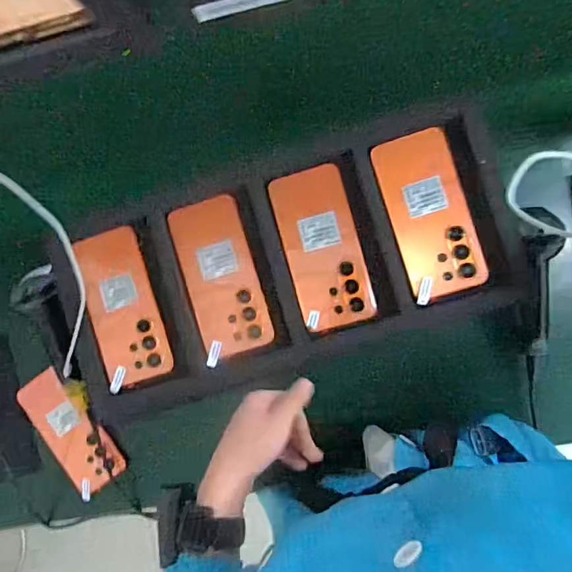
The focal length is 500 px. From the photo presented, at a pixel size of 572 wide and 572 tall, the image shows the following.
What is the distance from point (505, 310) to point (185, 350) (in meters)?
0.374

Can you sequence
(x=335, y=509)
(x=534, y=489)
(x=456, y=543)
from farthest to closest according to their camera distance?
1. (x=335, y=509)
2. (x=534, y=489)
3. (x=456, y=543)

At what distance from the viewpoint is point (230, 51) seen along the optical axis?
0.484 metres

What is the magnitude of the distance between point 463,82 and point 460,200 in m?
0.117

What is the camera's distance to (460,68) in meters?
0.489

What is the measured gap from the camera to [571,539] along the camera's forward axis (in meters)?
0.273

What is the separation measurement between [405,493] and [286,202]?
0.995ft

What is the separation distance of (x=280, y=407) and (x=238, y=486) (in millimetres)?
83

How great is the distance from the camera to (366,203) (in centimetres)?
52.2

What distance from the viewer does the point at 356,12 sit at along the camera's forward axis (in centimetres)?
46.9

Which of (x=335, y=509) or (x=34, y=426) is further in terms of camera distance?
(x=34, y=426)

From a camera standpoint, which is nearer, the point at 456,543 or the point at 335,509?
the point at 456,543

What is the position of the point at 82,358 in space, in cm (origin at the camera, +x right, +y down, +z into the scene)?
(-22.6, 8.0, 55.1)

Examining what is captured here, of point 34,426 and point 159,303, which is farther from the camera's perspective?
point 34,426

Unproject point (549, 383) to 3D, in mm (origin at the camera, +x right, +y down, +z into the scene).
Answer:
(344, 128, 647)

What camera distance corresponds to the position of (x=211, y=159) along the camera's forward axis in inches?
20.78

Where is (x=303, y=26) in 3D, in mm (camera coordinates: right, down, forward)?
(17, -251, 479)

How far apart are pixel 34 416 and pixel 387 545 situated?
53.4 cm

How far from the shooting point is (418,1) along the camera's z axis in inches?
18.12

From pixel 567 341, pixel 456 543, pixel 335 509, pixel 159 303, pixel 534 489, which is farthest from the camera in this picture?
pixel 567 341

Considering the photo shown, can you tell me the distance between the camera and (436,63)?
487mm

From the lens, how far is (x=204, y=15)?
0.691 feet

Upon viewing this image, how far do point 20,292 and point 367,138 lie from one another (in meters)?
0.456
